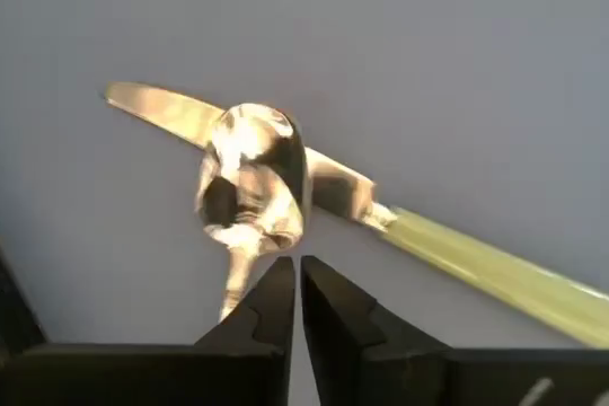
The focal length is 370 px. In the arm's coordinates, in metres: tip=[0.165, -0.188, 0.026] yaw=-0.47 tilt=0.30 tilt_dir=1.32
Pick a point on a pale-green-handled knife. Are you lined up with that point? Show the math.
Pale-green-handled knife: pixel (438, 254)
Spot straight below the gripper: (291, 245)
Offset right in the image ~ 0.057 m
Offset up in the image ~ -0.001 m
Image right, in the arm's axes = (cos(yaw), sin(yaw)) = (cos(-0.47), sin(-0.47)) = (0.892, -0.453)
Image up, in the arm's axes = (-sin(yaw), cos(yaw)) = (0.453, 0.892)
Move = offset right * image right + offset up * image up = 0.057 * (0.892, -0.453) + (-0.001) * (0.453, 0.892) = (0.050, -0.027) m
New position = tip + move = (0.165, -0.188) + (0.050, -0.027) = (0.215, -0.215) m
Length of the move = sqrt(0.050**2 + (-0.027)**2) = 0.057 m
Lined up (within 0.02 m)? 0.057 >= 0.02, so no
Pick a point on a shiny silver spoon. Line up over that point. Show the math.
Shiny silver spoon: pixel (252, 193)
Spot straight below the gripper: (291, 245)
Offset right in the image ~ -0.014 m
Offset up in the image ~ 0.023 m
Image right, in the arm's axes = (cos(yaw), sin(yaw)) = (cos(-0.47), sin(-0.47)) = (0.892, -0.453)
Image up, in the arm's axes = (-sin(yaw), cos(yaw)) = (0.453, 0.892)
Move = offset right * image right + offset up * image up = -0.014 * (0.892, -0.453) + 0.023 * (0.453, 0.892) = (-0.002, 0.027) m
New position = tip + move = (0.165, -0.188) + (-0.002, 0.027) = (0.163, -0.161) m
Length of the move = sqrt((-0.002)**2 + 0.027**2) = 0.027 m
Lined up already (within 0.02 m)? 0.027 >= 0.02, so no
